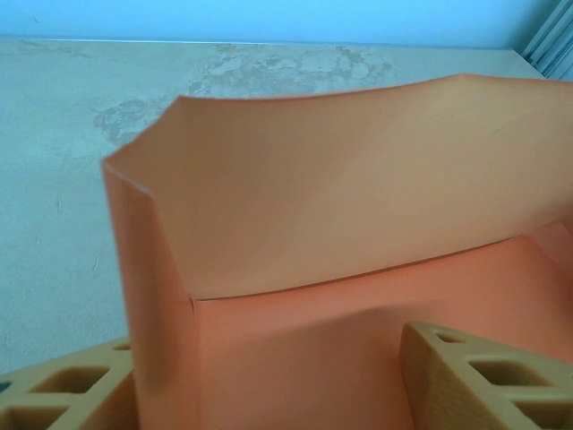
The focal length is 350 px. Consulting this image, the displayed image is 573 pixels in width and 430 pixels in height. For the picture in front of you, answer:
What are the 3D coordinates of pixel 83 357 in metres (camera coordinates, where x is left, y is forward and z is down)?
(0.043, 0.074, 0.031)

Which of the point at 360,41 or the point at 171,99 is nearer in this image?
the point at 171,99

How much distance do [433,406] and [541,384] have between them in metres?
0.022

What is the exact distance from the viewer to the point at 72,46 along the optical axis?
398 mm

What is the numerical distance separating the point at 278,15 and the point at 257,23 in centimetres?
3.4

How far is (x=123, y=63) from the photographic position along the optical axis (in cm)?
39.4

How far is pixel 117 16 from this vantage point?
457 mm

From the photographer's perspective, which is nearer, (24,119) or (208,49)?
(24,119)

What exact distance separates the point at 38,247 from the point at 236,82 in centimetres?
26.7

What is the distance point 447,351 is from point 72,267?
0.252 meters

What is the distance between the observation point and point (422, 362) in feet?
0.263

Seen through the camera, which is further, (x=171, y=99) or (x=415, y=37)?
(x=415, y=37)

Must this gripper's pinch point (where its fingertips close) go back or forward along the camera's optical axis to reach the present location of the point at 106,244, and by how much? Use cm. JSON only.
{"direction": "forward", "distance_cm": 16.6}

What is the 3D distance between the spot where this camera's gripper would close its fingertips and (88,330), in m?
0.185

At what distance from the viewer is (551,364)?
0.221 ft

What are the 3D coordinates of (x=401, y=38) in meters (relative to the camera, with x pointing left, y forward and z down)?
(-0.206, 0.603, -0.304)

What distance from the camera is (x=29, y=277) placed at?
0.236 m

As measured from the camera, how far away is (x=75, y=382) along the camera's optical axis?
7.3cm

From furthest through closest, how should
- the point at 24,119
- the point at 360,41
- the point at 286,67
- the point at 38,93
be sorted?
the point at 360,41
the point at 286,67
the point at 38,93
the point at 24,119

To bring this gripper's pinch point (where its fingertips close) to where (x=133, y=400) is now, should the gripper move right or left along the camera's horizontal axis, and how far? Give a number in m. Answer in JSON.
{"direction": "left", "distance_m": 0.031}

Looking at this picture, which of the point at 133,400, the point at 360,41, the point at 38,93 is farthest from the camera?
the point at 360,41

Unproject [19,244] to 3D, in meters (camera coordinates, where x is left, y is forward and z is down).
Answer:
(0.190, 0.249, 0.023)

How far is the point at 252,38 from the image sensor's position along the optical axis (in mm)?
531

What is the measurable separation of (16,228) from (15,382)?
0.241m

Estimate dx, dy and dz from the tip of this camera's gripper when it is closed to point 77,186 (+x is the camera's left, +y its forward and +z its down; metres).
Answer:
(0.170, 0.192, -0.056)

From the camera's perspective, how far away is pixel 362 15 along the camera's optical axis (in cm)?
55.0

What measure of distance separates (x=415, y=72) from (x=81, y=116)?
1.420 ft
